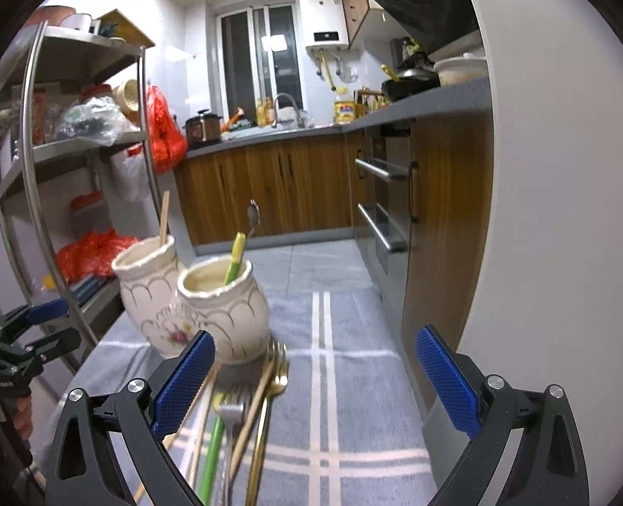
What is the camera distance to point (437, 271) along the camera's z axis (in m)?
0.47

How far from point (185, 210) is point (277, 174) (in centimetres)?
72.6

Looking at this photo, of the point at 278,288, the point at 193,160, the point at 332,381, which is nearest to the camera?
the point at 332,381

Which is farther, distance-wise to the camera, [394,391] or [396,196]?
[396,196]

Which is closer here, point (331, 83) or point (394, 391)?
point (394, 391)

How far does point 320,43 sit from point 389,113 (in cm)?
159.2

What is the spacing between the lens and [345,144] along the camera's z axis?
148.9cm

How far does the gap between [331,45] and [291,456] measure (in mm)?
2262

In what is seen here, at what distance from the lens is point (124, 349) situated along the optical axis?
268mm

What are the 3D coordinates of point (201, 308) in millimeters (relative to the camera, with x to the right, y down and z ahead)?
(-102, 51, 214)

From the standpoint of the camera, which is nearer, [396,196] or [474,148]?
[474,148]

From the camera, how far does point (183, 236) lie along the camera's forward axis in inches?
65.63

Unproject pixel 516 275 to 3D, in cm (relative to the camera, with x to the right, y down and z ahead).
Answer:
(13.5, 1.4, 12.6)

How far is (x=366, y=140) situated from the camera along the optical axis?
3.160ft

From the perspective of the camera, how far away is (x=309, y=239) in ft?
5.82

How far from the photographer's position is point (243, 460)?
0.482ft

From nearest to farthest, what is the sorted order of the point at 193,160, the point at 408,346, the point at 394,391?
the point at 394,391, the point at 408,346, the point at 193,160

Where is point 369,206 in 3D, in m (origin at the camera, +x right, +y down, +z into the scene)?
(0.256, -0.205, 1.082)

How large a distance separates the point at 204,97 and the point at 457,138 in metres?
2.08

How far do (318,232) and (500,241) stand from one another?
161.6 centimetres

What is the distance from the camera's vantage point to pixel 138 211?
1.13m

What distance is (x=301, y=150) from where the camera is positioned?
1506 millimetres

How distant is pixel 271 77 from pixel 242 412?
2409 mm
